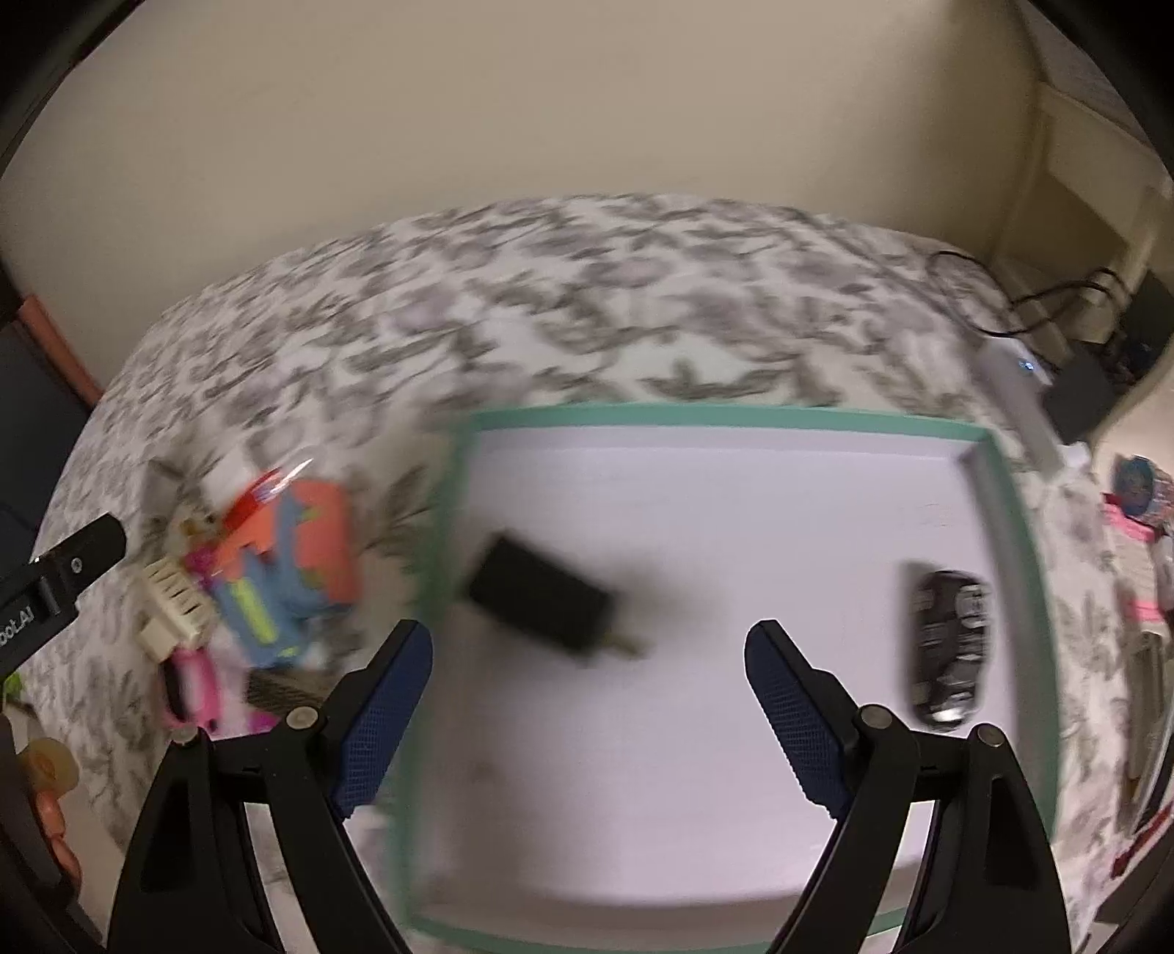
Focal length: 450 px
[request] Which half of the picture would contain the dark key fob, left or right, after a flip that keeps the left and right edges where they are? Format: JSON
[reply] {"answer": "right"}
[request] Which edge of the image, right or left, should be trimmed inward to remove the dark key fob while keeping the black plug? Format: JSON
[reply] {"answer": "right"}
